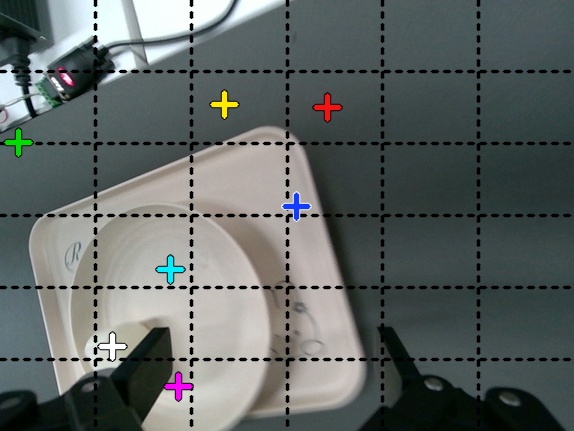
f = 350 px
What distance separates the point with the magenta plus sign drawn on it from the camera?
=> 31.7 centimetres
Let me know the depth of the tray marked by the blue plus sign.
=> 27.9 centimetres
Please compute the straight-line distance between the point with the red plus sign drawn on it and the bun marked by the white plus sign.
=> 28.8 centimetres
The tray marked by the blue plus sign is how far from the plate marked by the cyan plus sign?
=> 13.3 centimetres
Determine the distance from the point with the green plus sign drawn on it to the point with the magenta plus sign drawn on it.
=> 31.3 centimetres
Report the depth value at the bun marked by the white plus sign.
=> 32.0 centimetres
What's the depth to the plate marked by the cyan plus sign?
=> 31.7 centimetres
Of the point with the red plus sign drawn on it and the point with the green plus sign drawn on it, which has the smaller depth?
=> the point with the red plus sign drawn on it
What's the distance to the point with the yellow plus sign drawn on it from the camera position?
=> 30.2 centimetres
